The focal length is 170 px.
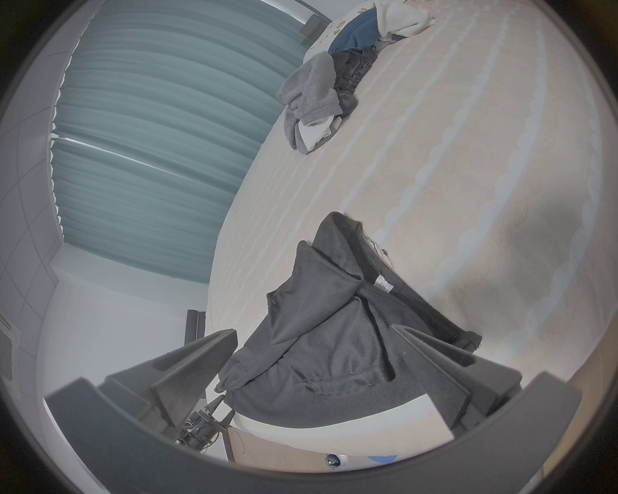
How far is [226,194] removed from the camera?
4.953 ft

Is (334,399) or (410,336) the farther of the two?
(334,399)

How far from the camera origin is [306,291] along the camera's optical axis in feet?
0.75

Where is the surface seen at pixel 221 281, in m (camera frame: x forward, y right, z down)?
(0.844, -0.481, 0.192)

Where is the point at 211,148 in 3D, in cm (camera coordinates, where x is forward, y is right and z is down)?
(117.7, -83.3, -84.2)

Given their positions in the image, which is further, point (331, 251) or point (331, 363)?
point (331, 251)

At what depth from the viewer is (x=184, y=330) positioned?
1.79 meters

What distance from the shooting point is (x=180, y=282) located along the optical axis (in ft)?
6.88

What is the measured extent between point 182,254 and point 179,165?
3.796 feet

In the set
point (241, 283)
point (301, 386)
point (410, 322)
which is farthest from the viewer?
point (241, 283)

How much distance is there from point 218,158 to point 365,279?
5.286ft

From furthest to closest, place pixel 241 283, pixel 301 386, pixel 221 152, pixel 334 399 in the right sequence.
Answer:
pixel 221 152
pixel 241 283
pixel 301 386
pixel 334 399

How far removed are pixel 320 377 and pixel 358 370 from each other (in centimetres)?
5.6

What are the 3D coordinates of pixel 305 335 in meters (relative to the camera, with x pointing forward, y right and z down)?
(0.204, -0.005, 0.117)

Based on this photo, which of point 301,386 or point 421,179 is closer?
point 421,179

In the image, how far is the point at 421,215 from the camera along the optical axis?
0.14 metres

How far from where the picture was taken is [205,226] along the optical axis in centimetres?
167.4

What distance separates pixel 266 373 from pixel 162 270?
101.15 inches

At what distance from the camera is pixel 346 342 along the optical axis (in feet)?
0.50

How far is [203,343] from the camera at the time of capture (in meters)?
0.07

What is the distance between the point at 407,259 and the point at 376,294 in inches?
1.74

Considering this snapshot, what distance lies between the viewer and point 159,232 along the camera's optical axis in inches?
59.46

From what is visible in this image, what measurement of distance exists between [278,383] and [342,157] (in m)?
0.39
